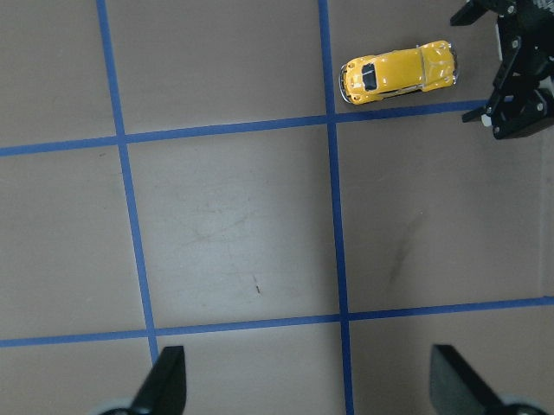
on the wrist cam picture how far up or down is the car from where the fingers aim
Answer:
0.175 m up.
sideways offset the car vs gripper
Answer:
0.137 m right, roughly.
